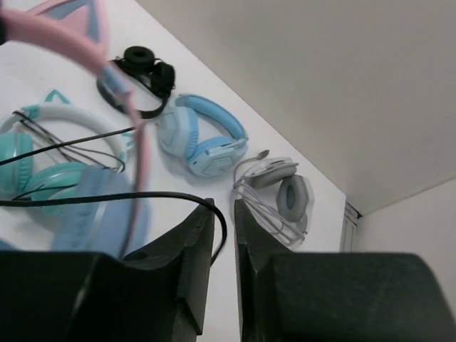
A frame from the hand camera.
How far off is the pink cat-ear headband located at column 53, row 26 from the hand's fingertips? Give it in cm. Reply in plain English.
Straight-line range from the fingertips to the pink cat-ear headband located at column 53, row 26: 16.8 cm.
Distance the end effector must still advance to draw level with the headphones located at column 209, row 158? Give it in cm. Answer in a sentence.
Only counting the approach direction, the headphones located at column 209, row 158 are forward of the fingertip plane by 27.6 cm.
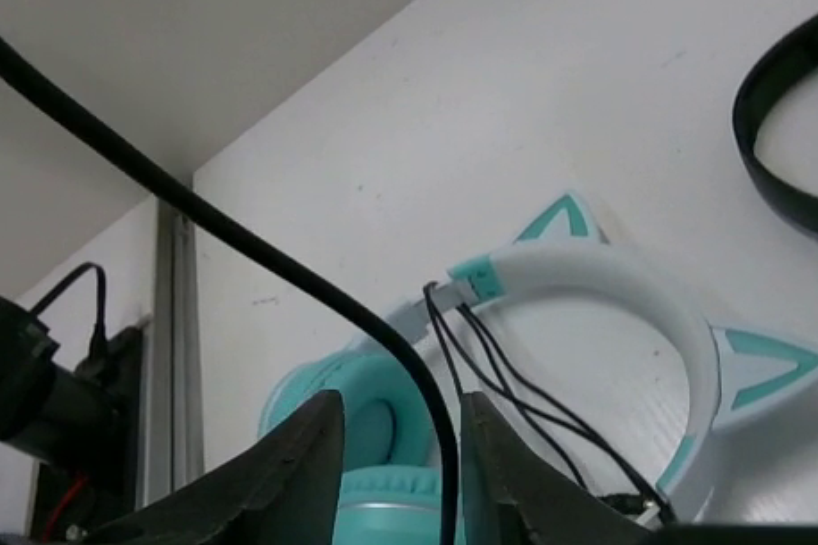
How far off is the ear cup located at column 384, row 410 from the hand's fingertips? Give it in cm. Reply in plain English.
Straight-line range from the fingertips to the ear cup located at column 384, row 410: 17.4 cm.
Distance the end effector must still advance to draw level with the headphones located at column 745, row 370? Give it in cm. Answer in a sentence.
Only counting the approach direction, the headphones located at column 745, row 370 are forward of the fingertip plane by 6.9 cm.
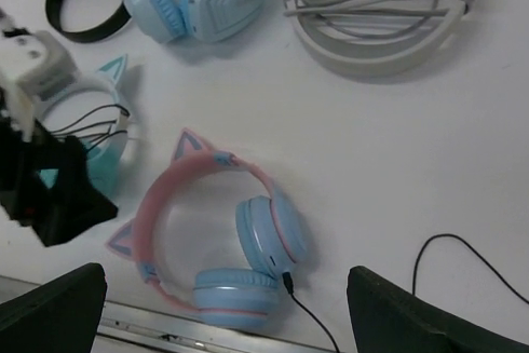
How far off is the headphones located at column 234, row 298 from the hand's fingertips? Give it in cm. Reply in plain English.
Straight-line range from the fingertips to the headphones located at column 234, row 298: 25.6 cm.
Distance the end effector must still advance to draw level with the pink headband located at column 195, row 160? Give it in cm. Answer in a sentence.
Only counting the approach direction, the pink headband located at column 195, row 160 is forward of the fingertip plane by 28.8 cm.
